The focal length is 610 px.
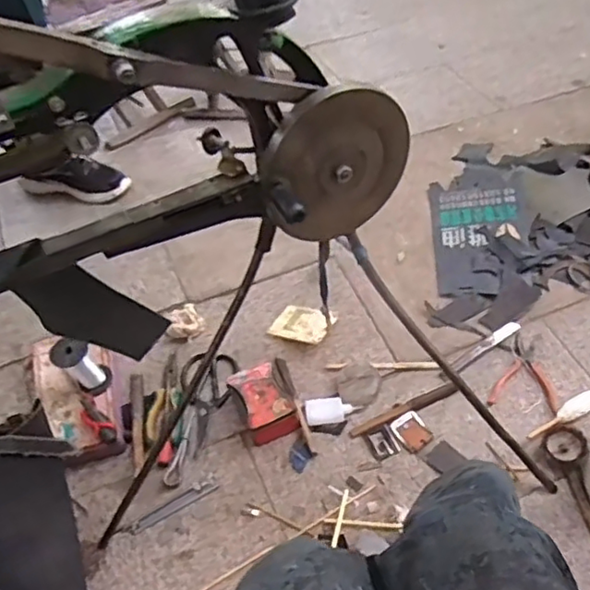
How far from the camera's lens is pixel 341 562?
1.497 ft

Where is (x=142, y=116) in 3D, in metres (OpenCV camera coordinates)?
(-0.355, -0.417, 1.661)

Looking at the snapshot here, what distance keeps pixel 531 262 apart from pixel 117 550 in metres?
0.875

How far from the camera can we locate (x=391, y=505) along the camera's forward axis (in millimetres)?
885

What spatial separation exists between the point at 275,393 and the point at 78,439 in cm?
31.8

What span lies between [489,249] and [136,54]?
0.838 m

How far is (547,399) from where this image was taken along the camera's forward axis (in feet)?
3.203

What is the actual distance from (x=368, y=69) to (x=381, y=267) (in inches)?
29.13

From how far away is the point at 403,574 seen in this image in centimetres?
45.4

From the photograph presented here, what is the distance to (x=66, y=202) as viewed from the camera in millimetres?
1476

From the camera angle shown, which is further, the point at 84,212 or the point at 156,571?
the point at 84,212

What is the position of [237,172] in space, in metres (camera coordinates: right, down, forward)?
(-0.051, -0.118, 0.665)

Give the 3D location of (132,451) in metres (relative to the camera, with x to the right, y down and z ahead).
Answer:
(-0.258, 0.265, 1.015)

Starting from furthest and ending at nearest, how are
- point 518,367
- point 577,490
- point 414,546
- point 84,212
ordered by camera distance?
1. point 84,212
2. point 518,367
3. point 577,490
4. point 414,546

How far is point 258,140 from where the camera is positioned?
649 millimetres

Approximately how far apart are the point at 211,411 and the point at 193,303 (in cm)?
23.6

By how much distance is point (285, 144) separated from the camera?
0.631m

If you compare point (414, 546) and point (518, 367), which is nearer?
point (414, 546)

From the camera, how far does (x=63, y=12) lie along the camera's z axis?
1613mm

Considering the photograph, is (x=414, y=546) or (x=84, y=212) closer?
(x=414, y=546)

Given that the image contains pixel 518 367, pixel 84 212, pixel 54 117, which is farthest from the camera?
pixel 84 212

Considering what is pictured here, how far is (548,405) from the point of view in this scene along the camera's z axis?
0.971 meters

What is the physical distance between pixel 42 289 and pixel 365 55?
50.79 inches
